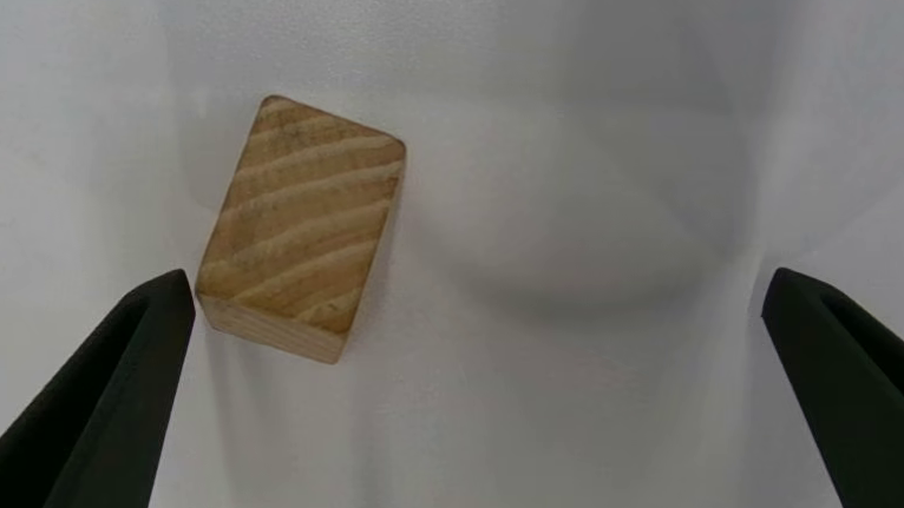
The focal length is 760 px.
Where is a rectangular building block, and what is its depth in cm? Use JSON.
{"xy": [294, 242], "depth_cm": 12.4}
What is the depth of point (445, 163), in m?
0.13
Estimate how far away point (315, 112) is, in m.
0.13
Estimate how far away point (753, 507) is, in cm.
16.7
